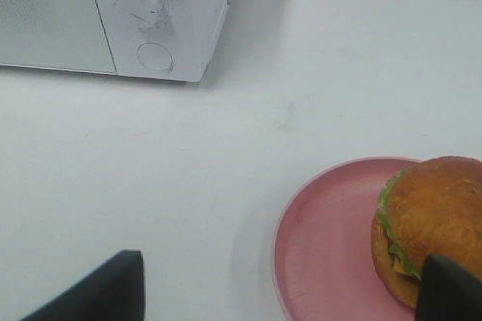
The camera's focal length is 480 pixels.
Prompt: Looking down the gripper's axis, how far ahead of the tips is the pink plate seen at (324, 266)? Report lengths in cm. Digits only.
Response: 23.8

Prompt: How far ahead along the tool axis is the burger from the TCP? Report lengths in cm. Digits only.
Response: 16.7

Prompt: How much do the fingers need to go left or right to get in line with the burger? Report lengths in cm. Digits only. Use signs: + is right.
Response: 11.1

